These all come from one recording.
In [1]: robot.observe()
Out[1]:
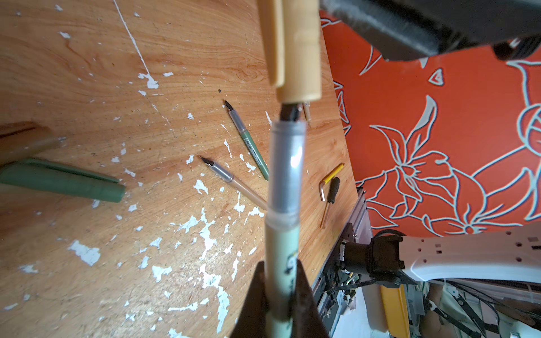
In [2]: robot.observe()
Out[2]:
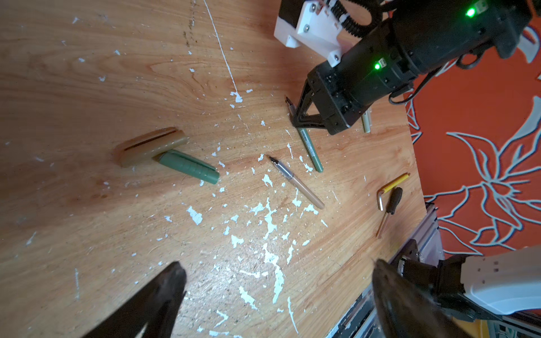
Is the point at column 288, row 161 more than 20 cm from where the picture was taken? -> Yes.
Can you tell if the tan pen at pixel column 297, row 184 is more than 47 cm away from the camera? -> No.
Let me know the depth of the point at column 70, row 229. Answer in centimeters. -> 14.7 cm, roughly.
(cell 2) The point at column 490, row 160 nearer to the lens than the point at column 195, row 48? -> No.
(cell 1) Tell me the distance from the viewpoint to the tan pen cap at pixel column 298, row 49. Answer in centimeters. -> 4.8 cm or so.
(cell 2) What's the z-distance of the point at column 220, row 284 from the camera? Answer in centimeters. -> Its depth is about 20.8 cm.
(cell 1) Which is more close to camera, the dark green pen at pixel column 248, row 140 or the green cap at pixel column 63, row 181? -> Looks like the green cap.
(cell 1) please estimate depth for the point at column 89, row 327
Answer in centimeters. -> That's 13.1 cm.
